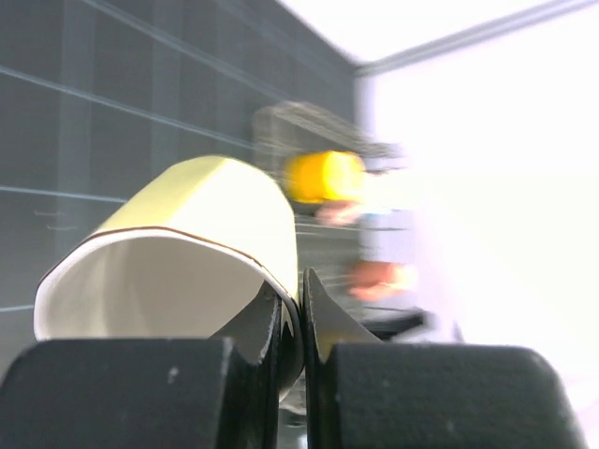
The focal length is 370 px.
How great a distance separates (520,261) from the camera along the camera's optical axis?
0.76 meters

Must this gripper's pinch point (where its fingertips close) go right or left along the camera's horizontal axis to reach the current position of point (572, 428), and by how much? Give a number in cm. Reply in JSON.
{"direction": "right", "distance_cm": 2.7}

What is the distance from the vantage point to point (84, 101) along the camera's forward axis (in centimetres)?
38.3

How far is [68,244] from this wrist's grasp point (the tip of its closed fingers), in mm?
314

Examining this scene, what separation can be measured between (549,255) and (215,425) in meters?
0.86

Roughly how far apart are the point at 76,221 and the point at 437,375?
416mm

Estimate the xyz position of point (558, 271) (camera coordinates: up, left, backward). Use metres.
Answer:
(-0.089, -0.510, -0.718)

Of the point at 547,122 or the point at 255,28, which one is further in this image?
the point at 547,122

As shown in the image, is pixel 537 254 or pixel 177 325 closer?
pixel 177 325

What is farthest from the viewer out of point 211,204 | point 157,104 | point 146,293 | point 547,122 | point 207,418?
point 547,122

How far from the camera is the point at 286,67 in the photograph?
2.190 feet

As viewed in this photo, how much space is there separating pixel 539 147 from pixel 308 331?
0.84 meters

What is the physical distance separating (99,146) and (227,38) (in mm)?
276

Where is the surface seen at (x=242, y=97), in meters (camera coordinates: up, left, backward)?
(0.201, 0.090, -0.572)

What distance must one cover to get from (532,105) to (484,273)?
1.203 feet

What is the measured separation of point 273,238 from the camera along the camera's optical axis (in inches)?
4.99

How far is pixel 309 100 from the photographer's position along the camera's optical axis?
72.0 cm

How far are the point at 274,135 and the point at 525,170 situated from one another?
533mm

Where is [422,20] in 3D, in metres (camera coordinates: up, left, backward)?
(0.446, -0.264, -0.786)

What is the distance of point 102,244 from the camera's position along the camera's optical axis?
10.3 cm

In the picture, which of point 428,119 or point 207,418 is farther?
point 428,119

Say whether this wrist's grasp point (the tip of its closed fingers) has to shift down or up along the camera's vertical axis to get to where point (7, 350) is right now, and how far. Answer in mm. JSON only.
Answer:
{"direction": "down", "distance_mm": 91}

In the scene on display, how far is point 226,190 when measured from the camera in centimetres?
13.7

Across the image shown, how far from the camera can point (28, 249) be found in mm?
337

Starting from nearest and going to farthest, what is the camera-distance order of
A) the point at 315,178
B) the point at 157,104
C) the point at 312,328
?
the point at 312,328
the point at 157,104
the point at 315,178

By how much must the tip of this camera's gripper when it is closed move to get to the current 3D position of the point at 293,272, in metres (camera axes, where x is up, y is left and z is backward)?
(0.003, -0.001, 0.026)

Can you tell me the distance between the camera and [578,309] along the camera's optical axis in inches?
27.40
